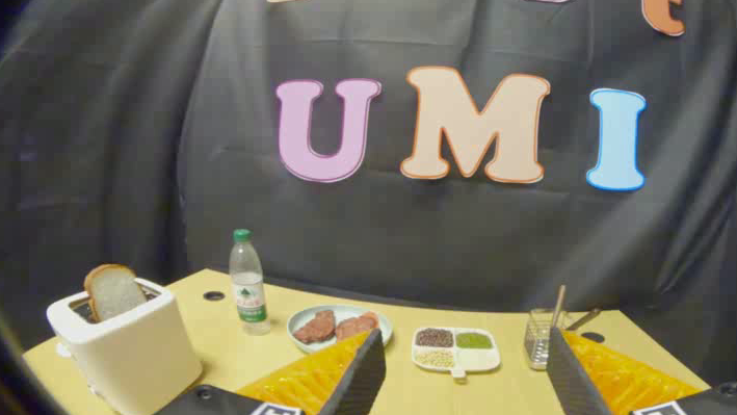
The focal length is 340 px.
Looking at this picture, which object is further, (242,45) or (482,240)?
(242,45)

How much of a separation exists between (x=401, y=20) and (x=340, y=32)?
18.5cm

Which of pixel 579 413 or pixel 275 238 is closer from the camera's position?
pixel 579 413

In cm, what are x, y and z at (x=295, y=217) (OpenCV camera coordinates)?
(-21.7, 3.5, 99.2)

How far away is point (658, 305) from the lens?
727mm

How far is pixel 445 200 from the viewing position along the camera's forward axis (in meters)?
0.89

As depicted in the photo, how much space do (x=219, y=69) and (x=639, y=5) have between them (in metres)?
1.40

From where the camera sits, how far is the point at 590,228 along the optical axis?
0.79 metres

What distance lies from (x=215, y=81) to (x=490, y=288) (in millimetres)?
1149

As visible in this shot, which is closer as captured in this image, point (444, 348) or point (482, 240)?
point (444, 348)

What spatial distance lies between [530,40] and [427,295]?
0.89 m

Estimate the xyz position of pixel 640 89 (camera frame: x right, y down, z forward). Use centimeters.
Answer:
(74.8, -40.1, 68.8)

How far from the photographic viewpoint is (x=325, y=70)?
3.001ft

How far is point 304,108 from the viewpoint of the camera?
3.095 feet

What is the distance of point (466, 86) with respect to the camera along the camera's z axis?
82.8cm

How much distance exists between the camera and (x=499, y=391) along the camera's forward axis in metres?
0.45

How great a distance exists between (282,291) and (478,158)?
0.67 metres

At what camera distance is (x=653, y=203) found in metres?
0.70

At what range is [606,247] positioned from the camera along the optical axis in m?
0.76

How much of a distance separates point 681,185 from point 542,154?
442 millimetres

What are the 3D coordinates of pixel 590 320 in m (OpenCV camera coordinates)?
(0.509, 0.327, 0.648)
